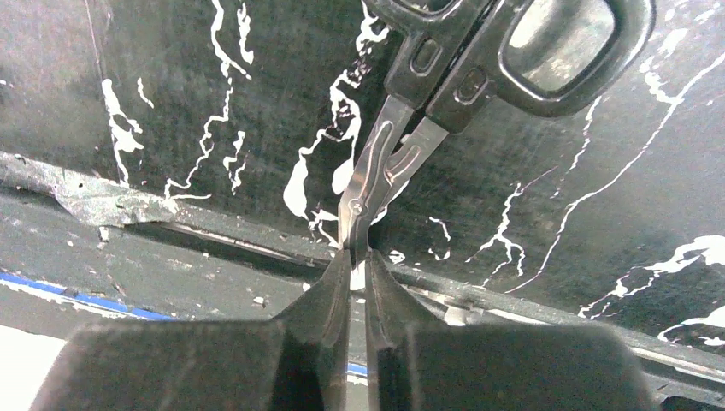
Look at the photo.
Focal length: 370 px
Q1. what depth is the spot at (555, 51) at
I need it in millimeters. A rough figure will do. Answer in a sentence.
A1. The spot at (555, 51) has a depth from the camera of 94 mm.

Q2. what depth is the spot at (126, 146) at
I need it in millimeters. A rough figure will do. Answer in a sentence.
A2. In camera coordinates, the spot at (126, 146) has a depth of 132 mm.

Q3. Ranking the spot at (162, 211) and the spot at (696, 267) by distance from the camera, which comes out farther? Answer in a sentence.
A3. Comparing the spot at (696, 267) and the spot at (162, 211), the more distant object is the spot at (162, 211).

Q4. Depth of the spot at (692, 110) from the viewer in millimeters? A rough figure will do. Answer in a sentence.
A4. Measured from the camera, the spot at (692, 110) is 99 mm away.

